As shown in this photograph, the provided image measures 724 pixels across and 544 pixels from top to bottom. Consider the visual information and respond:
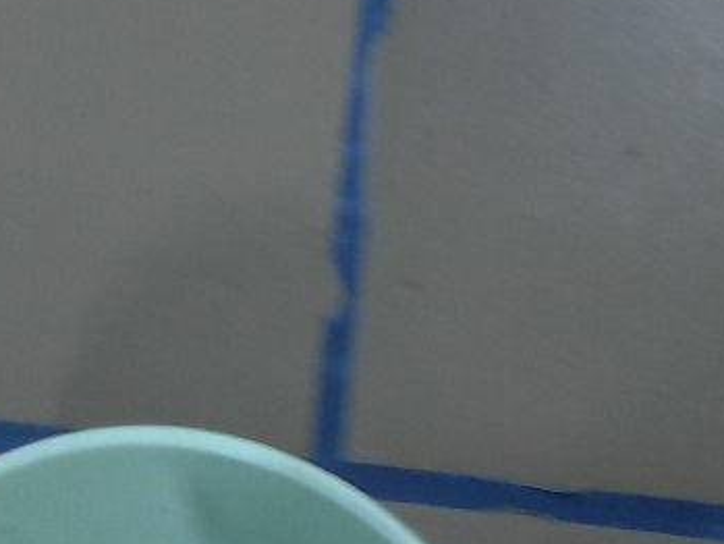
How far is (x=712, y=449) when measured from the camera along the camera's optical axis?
0.25m

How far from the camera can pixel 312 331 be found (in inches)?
10.94

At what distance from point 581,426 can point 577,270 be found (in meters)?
0.04

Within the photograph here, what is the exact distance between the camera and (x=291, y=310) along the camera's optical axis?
11.04 inches

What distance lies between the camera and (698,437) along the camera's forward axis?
248 millimetres

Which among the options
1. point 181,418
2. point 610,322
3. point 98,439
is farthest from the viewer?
point 181,418

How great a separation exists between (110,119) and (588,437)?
171 mm

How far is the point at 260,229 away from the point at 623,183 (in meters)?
0.11

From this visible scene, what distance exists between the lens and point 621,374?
0.26 metres

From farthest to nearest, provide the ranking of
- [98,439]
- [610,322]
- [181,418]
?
[181,418]
[610,322]
[98,439]

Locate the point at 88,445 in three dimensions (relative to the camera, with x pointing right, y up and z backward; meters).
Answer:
(-0.054, -0.035, -0.197)

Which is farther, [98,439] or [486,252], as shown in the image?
[486,252]

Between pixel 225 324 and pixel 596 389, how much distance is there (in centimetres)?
10.8

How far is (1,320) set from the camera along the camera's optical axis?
30.1 centimetres

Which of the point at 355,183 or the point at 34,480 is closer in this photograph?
the point at 34,480

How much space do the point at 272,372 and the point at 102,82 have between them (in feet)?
0.34

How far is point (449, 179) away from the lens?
10.89 inches

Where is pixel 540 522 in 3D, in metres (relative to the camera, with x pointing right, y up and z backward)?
(0.048, -0.068, -0.253)

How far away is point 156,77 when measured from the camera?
30.3cm

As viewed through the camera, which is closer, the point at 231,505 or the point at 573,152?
the point at 231,505

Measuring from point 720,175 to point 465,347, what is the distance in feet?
0.28

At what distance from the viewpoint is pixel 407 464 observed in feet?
0.87

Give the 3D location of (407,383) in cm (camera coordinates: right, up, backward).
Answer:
(1.3, -3.1, -26.9)
